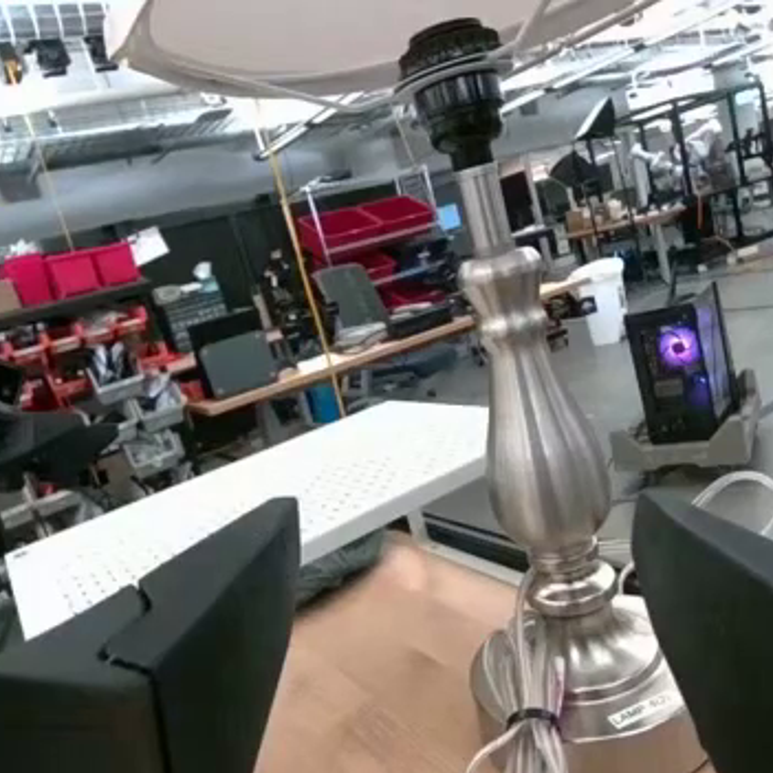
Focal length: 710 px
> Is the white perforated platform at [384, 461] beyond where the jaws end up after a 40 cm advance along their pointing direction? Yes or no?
no
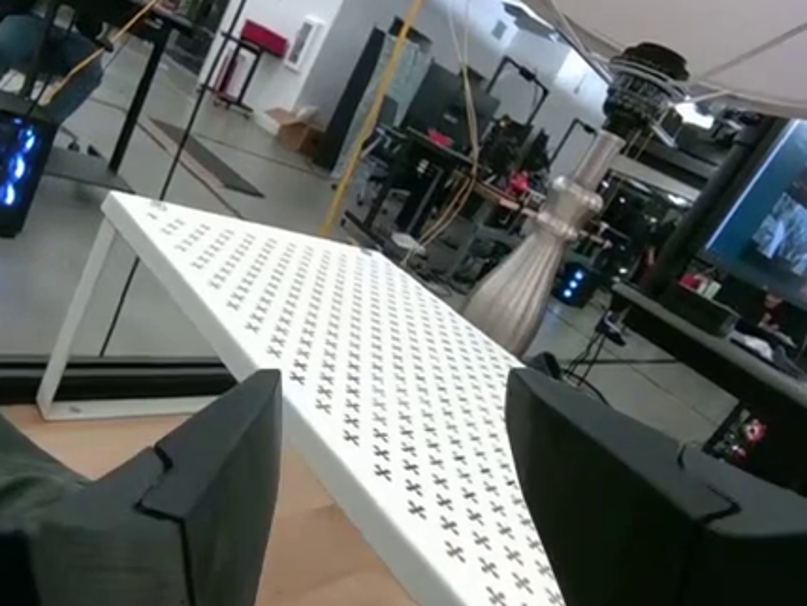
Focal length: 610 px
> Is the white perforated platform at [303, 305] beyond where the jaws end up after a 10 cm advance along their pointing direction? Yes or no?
yes
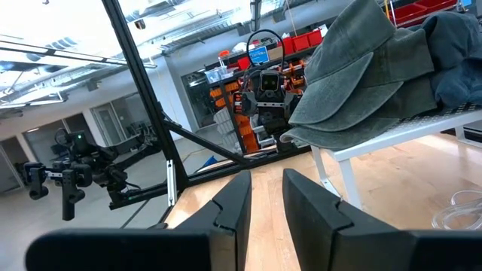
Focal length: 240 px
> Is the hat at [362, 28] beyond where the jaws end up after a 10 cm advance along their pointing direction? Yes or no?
yes
